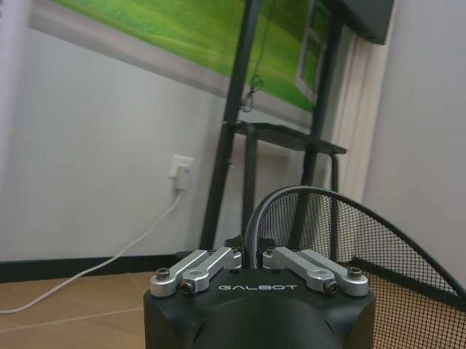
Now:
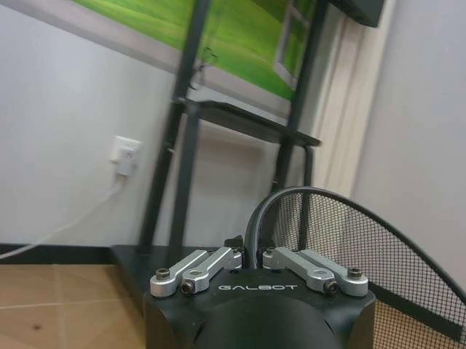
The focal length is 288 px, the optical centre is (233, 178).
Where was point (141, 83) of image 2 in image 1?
[193, 106]
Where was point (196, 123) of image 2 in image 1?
[255, 143]
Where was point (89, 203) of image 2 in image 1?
[153, 217]
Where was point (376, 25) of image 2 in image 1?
[383, 43]
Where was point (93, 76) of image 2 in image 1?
[155, 103]
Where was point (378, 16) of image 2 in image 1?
[385, 34]
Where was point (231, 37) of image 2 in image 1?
[262, 59]
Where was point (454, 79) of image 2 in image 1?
[451, 89]
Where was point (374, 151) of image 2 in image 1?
[382, 153]
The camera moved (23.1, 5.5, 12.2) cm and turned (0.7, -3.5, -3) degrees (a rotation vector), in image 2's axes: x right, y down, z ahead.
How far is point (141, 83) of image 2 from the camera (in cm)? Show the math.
Match in image 1: (193, 106)
Lens distortion: small
Corrected for the turn = (193, 106) rotated by (-0.7, 3.5, 3) degrees = (215, 109)
Disparity in x = 215 - 141 = 74 px
Pixels from centre = 215 - 233 = -18 px
Depth = (focal length · move right - pixels from centre · move ahead) / disparity = (288 · 23.1 - (-18) · 12.2) / 74 = (6652.8 - (-219.6)) / 74 = 6872.4 / 74 = 92.9 cm
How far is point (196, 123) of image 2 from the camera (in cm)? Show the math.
Match in image 1: (255, 143)
Lens distortion: small
Corrected for the turn = (255, 143) rotated by (-0.7, 3.5, 3) degrees = (274, 148)
Disparity in x = 274 - 196 = 78 px
Pixels from centre = 274 - 233 = 41 px
Depth = (focal length · move right - pixels from centre · move ahead) / disparity = (288 · 23.1 - 41 · 12.2) / 78 = (6652.8 - 500.2) / 78 = 6152.6 / 78 = 78.9 cm
